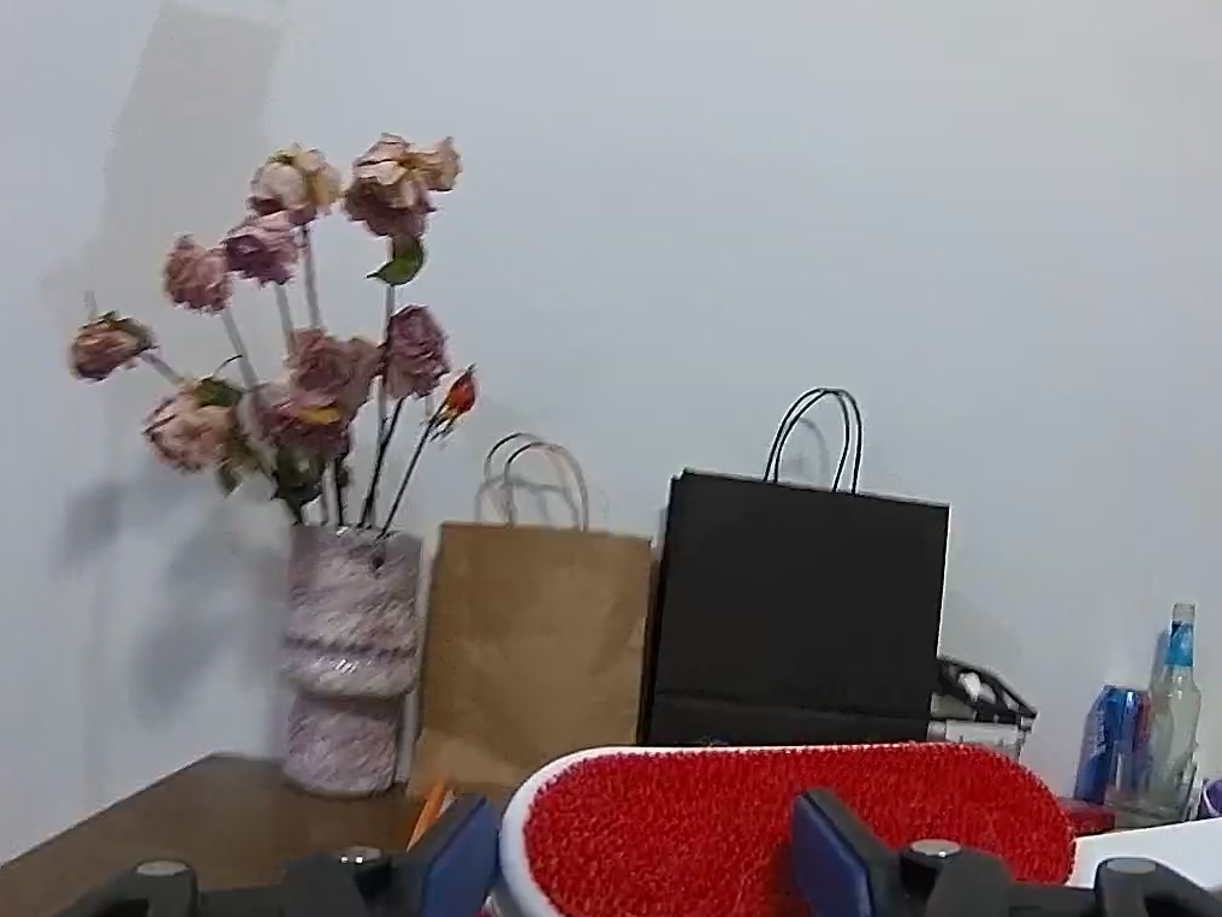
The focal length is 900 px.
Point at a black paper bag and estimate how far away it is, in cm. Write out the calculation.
Location: (795, 621)
Edge pixels: (651, 606), (939, 633)
Apparent span = √((939 - 651)² + (633 - 606)²) = 289 px
Real span ≈ 26.5 cm
Depth = focal length × real span / apparent span = 900 × 26.5 / 289 = 82.5 cm
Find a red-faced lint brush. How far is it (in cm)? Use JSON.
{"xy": [676, 849], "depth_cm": 14.7}
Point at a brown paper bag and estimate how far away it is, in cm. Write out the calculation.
Location: (537, 657)
Edge pixels: (429, 608), (643, 630)
Apparent span = √((643 - 429)² + (630 - 608)²) = 215 px
Real span ≈ 21.0 cm
Depth = focal length × real span / apparent span = 900 × 21.0 / 215 = 87.9 cm
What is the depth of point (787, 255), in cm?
89.7
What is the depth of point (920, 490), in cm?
91.2
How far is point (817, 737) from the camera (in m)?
0.792
